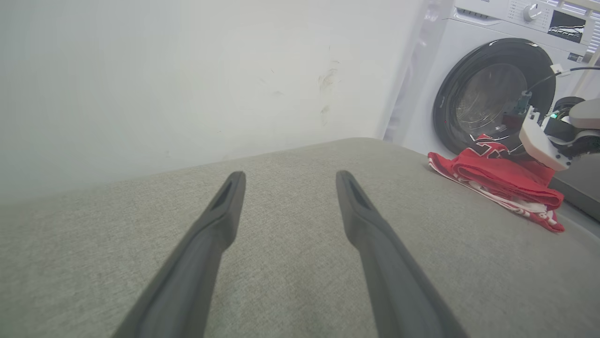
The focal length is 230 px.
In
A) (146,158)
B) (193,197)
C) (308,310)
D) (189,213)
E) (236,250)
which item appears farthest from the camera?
(146,158)

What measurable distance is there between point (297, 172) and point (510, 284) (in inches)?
10.09

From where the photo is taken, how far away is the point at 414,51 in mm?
929

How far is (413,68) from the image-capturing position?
939mm

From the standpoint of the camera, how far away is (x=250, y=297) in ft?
0.49

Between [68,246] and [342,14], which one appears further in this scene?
[342,14]

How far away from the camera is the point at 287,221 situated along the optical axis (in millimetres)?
226

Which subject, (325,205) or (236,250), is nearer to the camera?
(236,250)

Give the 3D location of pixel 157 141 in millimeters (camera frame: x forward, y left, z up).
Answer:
(442, 277, 39)

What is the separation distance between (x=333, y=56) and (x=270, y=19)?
24.1 cm

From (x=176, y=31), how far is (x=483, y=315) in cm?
54.0

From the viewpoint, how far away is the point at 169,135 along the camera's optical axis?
17.87 inches

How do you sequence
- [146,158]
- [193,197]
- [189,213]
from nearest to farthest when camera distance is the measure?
[189,213] < [193,197] < [146,158]

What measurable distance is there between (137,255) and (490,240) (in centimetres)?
34.9

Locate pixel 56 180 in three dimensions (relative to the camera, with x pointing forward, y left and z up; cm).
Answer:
(35.3, 39.7, -3.3)

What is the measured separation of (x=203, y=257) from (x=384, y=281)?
5.0 cm

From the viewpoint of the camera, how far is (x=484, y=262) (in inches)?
8.57

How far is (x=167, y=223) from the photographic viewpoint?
0.20m

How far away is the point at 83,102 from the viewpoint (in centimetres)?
34.2

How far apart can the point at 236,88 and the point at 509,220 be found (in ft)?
1.76

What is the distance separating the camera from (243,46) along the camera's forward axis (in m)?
0.48

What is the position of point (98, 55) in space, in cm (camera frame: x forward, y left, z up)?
(33.2, 30.5, 15.8)

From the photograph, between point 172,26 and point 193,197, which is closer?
point 193,197
